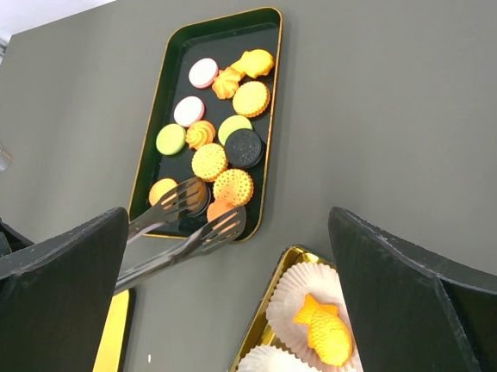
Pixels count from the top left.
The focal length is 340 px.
If you crop this photo from the bottom edge upward, is the round orange cookie at <232, 187> the last of the two to be cut away, compared with the orange fish-shaped cookie at <328, 337>?
yes
With only rightward moves allowed in the camera's view, which of the orange fish-shaped cookie at <328, 337> or the round orange cookie at <232, 187> should be moved to close the gap between them?
the round orange cookie
With x increasing toward the image's left edge, which of the orange fish-shaped cookie at <328, 337> or the round orange cookie at <232, 187> has the larger x?
the round orange cookie
Moving your eyes upward from the bottom of the picture, which do you hit first: the orange fish-shaped cookie at <328, 337> or the round orange cookie at <232, 187>?
the orange fish-shaped cookie
